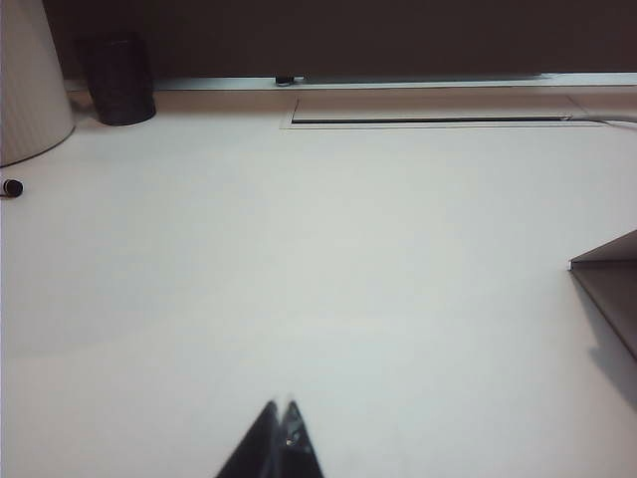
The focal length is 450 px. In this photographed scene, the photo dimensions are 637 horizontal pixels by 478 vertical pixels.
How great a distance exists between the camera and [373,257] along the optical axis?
1.111 feet

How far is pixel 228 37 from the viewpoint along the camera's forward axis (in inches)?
25.39

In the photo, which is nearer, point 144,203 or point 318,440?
point 318,440

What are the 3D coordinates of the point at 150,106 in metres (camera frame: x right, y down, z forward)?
(-0.232, -0.179, 0.601)

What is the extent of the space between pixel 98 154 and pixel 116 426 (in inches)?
14.59

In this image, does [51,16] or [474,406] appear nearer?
[474,406]

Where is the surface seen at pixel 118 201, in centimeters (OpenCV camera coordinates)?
(-19.1, -3.7, 41.9)

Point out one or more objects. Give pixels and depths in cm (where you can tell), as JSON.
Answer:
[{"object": "mirror", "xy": [616, 289]}, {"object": "counter", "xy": [299, 259], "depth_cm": 34.0}, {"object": "black cup", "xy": [120, 81], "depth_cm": 55.9}]

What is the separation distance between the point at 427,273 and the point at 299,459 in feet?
0.592

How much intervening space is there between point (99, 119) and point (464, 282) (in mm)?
527

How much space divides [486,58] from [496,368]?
535mm

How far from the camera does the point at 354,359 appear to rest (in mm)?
259

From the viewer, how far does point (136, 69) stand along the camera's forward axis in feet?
1.862

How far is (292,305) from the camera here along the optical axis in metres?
0.298

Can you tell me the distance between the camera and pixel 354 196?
0.416 meters

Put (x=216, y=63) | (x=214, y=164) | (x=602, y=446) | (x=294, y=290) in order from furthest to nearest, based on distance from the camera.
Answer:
(x=216, y=63), (x=214, y=164), (x=294, y=290), (x=602, y=446)

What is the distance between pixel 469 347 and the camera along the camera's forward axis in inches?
10.43

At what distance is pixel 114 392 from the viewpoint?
0.808 feet
